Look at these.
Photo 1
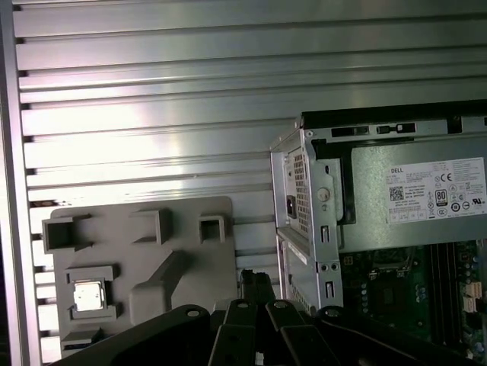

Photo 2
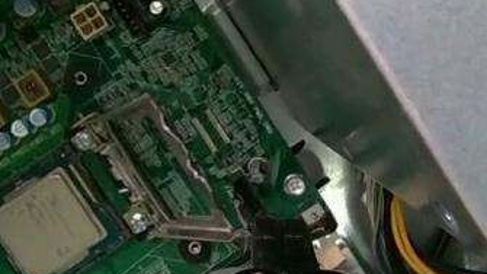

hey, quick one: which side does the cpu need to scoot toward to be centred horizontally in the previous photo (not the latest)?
Right
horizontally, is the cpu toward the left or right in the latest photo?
Left
